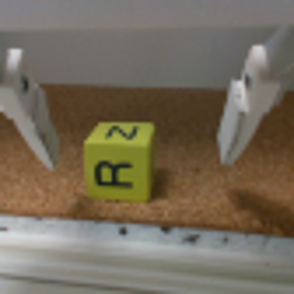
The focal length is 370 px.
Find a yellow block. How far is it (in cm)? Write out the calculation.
Pixel: (117, 162)
Edges: (85, 162), (148, 162)
Apparent span = 148 - 85 = 63 px
Actual span ≈ 3.4 cm
Distance from the camera = focal length · actual span / apparent span = 370 · 3.4 / 63 = 20.0 cm
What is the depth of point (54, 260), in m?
0.176
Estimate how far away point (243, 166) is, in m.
0.247
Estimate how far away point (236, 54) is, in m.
0.450
